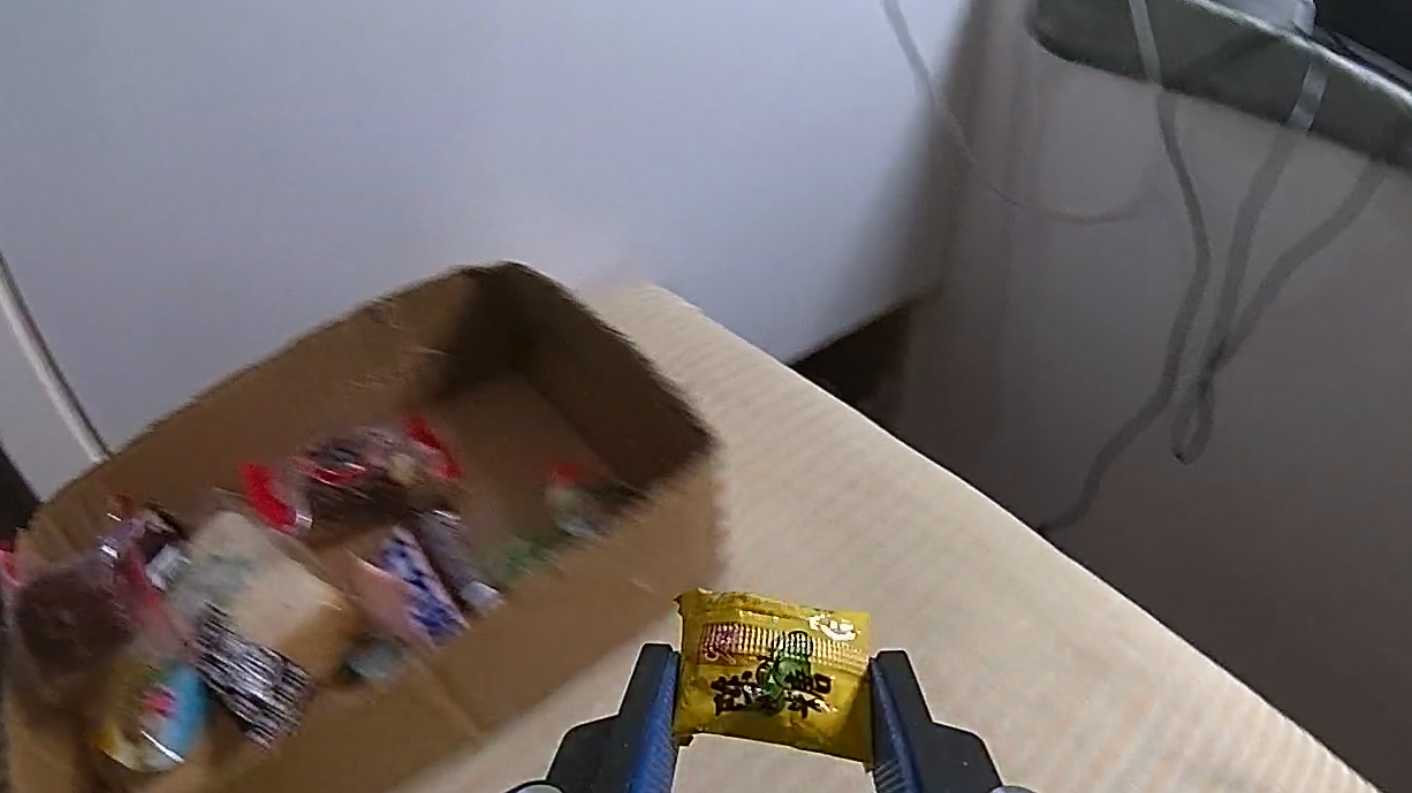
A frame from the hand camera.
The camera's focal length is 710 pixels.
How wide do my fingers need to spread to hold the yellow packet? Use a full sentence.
The width of the yellow packet is 2.9 cm.
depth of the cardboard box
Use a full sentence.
From where the picture was taken, the cardboard box is about 31.1 cm away.
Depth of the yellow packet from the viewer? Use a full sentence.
Measured from the camera, the yellow packet is 10.8 cm away.
